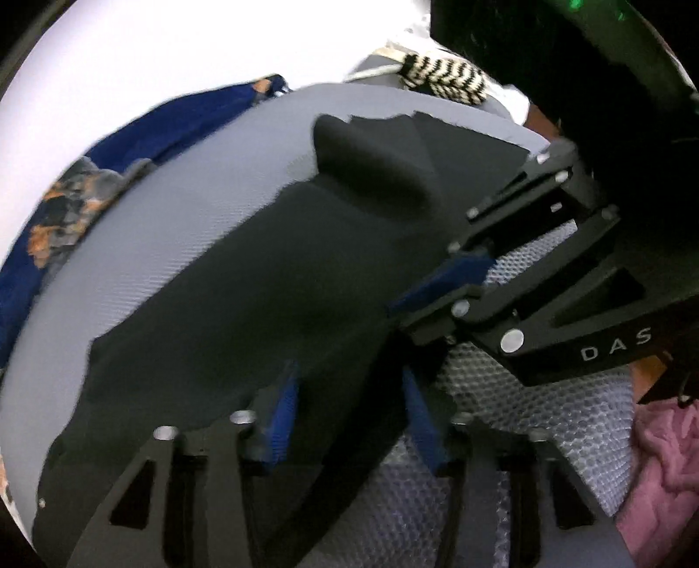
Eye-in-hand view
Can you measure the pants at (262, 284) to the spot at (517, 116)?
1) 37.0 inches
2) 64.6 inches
1
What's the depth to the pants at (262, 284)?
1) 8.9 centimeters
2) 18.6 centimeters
2
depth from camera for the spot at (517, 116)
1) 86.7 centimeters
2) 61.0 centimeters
2
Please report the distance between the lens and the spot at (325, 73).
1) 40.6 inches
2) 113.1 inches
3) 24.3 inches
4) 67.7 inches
3
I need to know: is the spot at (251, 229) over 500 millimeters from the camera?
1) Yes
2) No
2
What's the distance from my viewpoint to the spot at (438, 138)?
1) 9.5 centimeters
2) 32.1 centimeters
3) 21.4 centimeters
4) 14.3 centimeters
2
